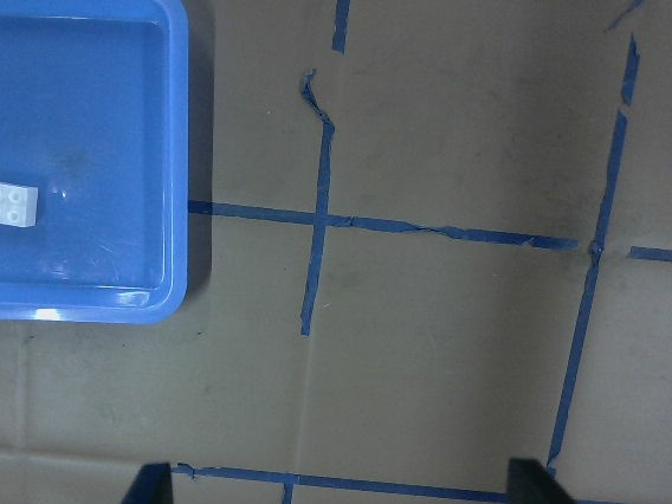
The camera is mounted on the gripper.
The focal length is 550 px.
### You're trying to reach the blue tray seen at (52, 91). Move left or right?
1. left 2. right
1.

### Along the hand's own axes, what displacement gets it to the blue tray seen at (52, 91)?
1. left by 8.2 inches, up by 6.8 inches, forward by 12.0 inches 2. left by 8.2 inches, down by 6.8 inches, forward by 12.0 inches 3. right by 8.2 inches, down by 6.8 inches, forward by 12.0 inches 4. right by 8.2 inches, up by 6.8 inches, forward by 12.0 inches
1.

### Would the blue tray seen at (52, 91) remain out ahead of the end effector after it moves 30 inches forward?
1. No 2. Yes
1.

